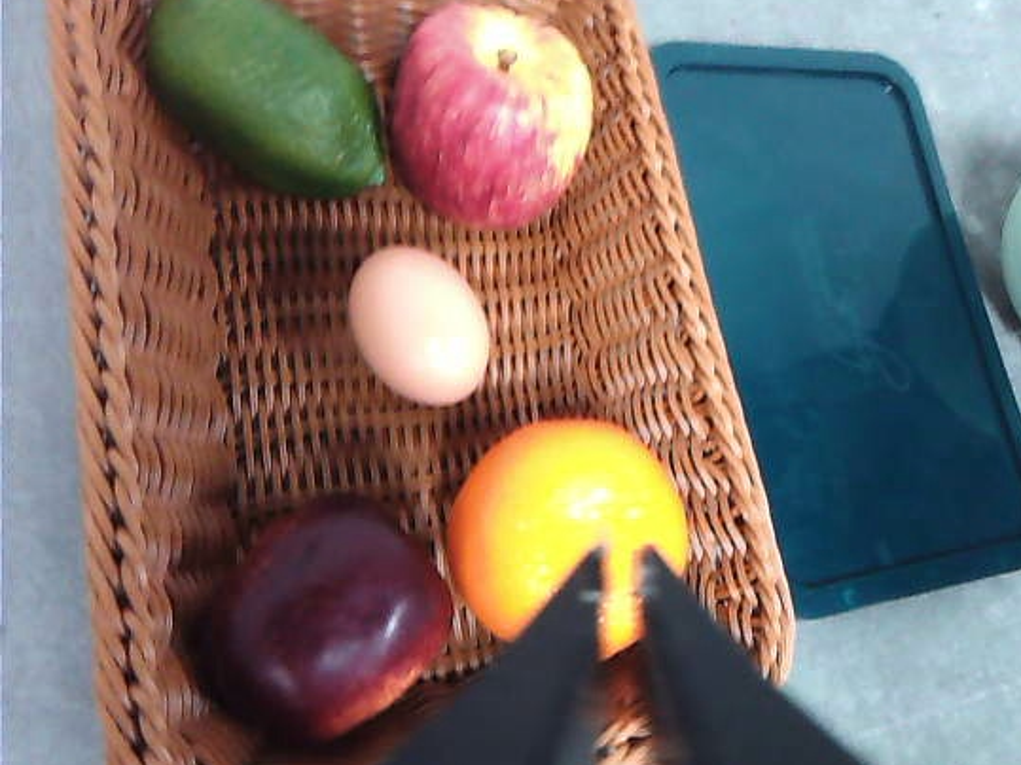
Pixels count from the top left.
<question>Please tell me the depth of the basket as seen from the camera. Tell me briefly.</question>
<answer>About 29.4 cm.</answer>
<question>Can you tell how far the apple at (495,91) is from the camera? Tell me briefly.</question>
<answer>Estimated at 28.4 cm.</answer>
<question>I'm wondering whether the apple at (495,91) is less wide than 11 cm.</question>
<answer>Yes.</answer>
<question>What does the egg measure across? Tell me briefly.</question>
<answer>Roughly 4.2 cm.</answer>
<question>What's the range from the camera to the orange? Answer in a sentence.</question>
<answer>The depth is 26.4 cm.</answer>
